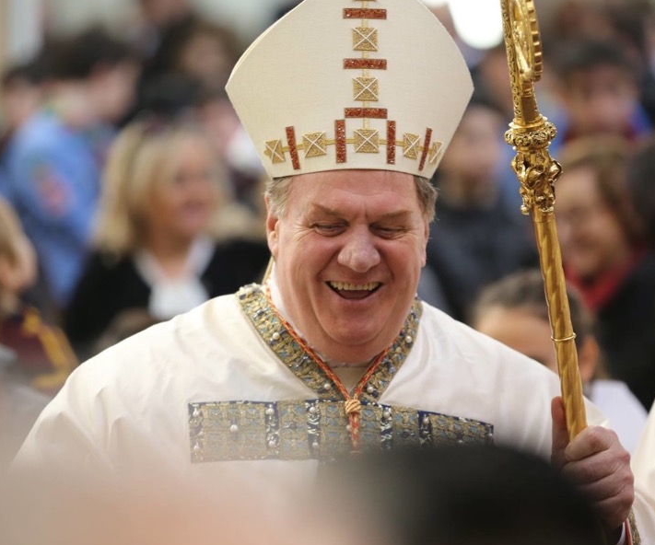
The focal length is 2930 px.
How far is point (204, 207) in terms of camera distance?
15735 mm

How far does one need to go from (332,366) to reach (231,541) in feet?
16.6

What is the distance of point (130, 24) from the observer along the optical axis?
2889cm

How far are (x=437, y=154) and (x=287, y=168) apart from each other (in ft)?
1.47

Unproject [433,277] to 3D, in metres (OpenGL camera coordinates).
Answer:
(0.54, -0.03, -14.94)

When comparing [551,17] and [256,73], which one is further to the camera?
[551,17]

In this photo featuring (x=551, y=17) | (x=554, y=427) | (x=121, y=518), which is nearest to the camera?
(x=121, y=518)

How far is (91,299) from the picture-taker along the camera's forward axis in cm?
1514

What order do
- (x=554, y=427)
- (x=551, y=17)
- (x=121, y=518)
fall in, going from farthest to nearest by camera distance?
(x=551, y=17), (x=554, y=427), (x=121, y=518)

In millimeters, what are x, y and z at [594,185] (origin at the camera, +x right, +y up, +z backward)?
(1261, 411, -13807)

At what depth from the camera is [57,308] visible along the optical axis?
608 inches

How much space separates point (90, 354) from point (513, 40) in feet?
23.5

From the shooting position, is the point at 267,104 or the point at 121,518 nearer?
the point at 121,518

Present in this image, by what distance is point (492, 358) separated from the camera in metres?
7.67

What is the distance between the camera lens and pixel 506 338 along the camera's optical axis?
9851mm

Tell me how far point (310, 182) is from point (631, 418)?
10.8 ft

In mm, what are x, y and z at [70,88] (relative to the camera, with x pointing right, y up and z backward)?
(-2006, 1434, -22845)

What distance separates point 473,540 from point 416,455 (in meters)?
0.16

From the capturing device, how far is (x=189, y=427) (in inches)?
275

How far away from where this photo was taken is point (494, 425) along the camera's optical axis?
734 centimetres

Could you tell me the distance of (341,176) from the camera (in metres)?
7.05

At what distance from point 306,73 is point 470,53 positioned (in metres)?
18.2

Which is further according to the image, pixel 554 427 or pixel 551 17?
pixel 551 17
